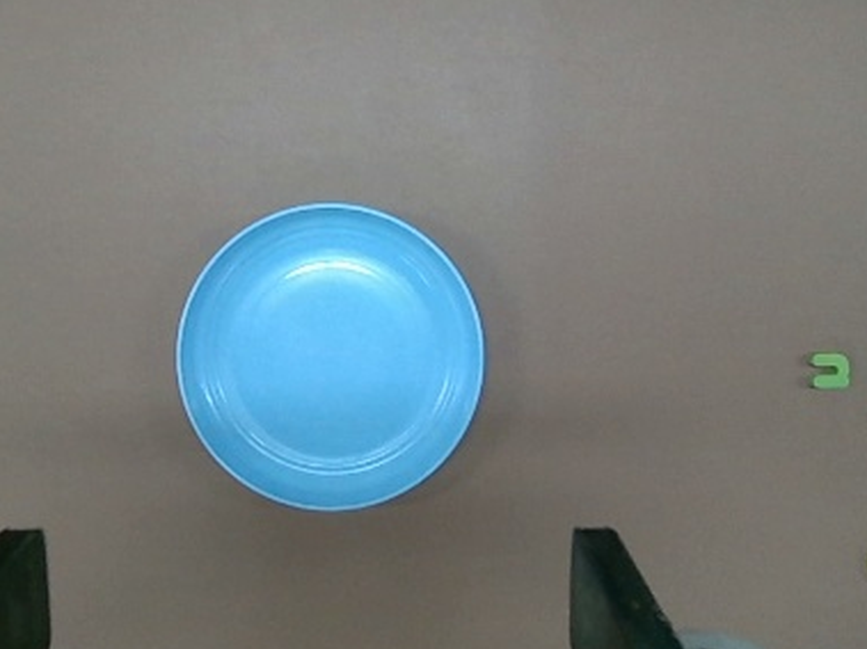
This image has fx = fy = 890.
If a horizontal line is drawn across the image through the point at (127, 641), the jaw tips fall above it.
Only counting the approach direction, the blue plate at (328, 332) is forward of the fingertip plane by 0.42 metres.
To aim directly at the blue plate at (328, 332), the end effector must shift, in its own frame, down.
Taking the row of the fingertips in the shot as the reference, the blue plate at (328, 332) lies above it.
